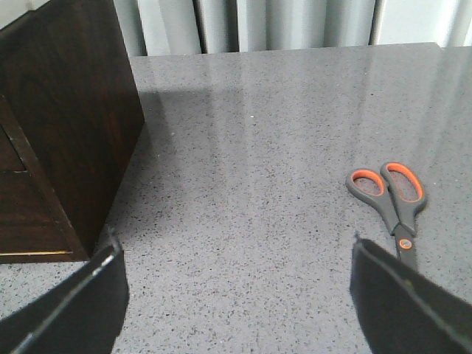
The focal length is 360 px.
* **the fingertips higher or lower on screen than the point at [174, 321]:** Higher
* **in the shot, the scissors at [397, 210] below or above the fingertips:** Above
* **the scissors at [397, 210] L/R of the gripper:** Right
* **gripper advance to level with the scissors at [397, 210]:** 22.6 centimetres
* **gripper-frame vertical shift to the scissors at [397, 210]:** Down by 9.6 centimetres
